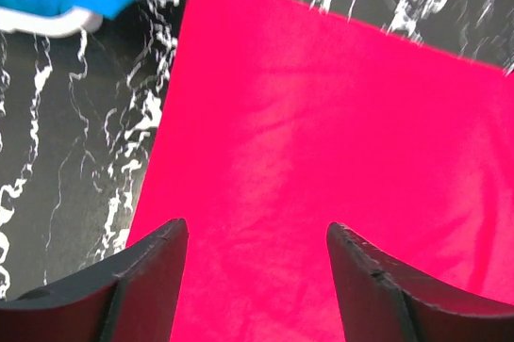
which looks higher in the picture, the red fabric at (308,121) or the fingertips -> In the picture, the red fabric at (308,121) appears higher than the fingertips.
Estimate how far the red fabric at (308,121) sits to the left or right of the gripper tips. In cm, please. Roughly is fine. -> The left-right offset of the red fabric at (308,121) with respect to the end effector is 5 centimeters right.
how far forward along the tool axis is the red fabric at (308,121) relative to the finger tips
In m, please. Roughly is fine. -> Only counting the approach direction, the red fabric at (308,121) is forward of the fingertip plane by 0.24 meters.
